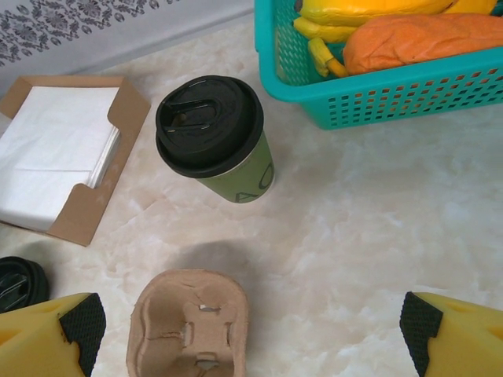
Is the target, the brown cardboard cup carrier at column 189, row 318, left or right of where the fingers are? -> left
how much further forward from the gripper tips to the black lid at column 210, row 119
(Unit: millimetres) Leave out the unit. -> 160
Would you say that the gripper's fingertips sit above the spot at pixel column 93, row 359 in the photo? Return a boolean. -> True
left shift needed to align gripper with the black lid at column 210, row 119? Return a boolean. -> True
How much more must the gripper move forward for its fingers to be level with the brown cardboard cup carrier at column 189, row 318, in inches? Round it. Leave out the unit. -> 6
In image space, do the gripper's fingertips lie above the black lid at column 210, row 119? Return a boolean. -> False
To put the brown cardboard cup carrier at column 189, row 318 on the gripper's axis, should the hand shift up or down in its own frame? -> down
